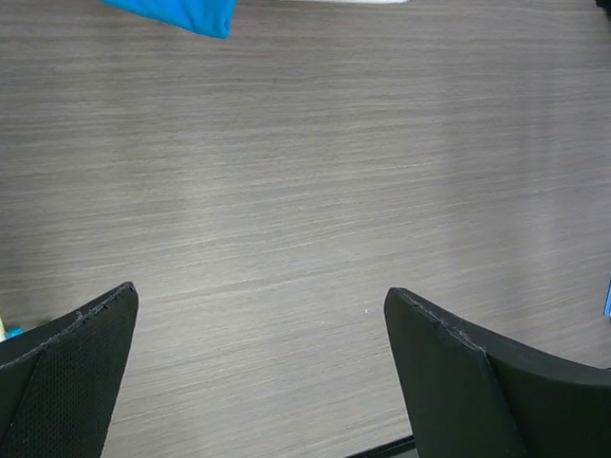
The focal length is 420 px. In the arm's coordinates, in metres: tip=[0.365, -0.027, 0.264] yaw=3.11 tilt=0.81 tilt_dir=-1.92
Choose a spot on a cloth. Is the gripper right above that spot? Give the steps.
Cloth: at (201, 8)
Spot straight below the gripper: (180, 229)
Offset right in the image ≈ -0.001 m
Offset up in the image ≈ 0.144 m
Image right, in the arm's axes = (cos(yaw), sin(yaw)) = (cos(3.11), sin(3.11)) = (-1.000, 0.032)
Image up, in the arm's axes = (-sin(yaw), cos(yaw)) = (-0.032, -1.000)
Move = offset right · image right + offset up · image up = -0.001 · (-1.000, 0.032) + 0.144 · (-0.032, -1.000) = (-0.004, -0.144) m
Target = tip + move = (0.365, -0.027) + (-0.004, -0.144) = (0.361, -0.171) m
Distance to move = √((-0.004)² + (-0.144)²) = 0.144 m
Lined up (within 0.02 m)? 0.144 ≥ 0.02, so no
